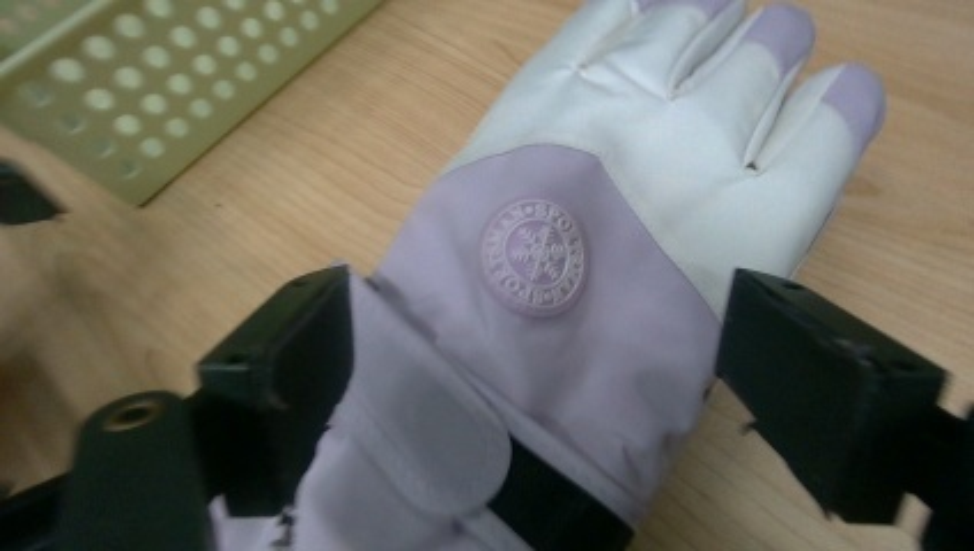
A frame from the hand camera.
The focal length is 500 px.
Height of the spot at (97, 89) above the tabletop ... 58 millimetres
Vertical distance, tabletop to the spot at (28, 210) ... 62 millimetres
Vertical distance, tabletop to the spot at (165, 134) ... 23 millimetres
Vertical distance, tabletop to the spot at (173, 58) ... 49 millimetres
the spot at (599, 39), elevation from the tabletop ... 68 millimetres
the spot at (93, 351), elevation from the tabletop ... 0 millimetres
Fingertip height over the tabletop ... 77 millimetres
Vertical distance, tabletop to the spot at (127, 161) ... 25 millimetres
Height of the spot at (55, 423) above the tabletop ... 0 millimetres
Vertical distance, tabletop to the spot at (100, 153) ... 36 millimetres
